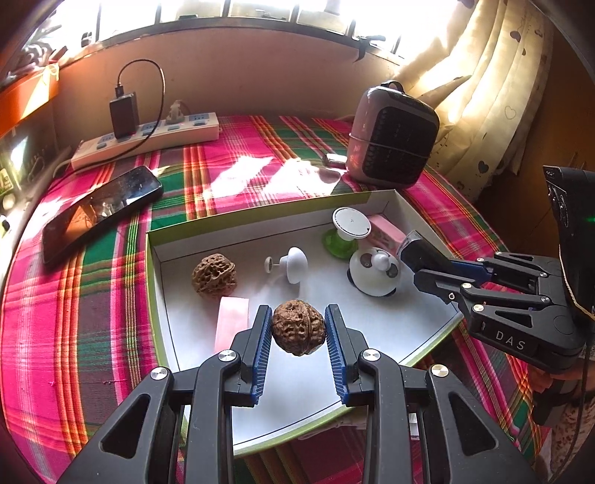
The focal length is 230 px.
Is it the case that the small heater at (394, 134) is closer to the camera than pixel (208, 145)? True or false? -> True.
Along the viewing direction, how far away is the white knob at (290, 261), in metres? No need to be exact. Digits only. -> 0.16
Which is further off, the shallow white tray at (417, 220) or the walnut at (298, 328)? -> shallow white tray
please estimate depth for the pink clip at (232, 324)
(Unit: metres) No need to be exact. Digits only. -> 0.12
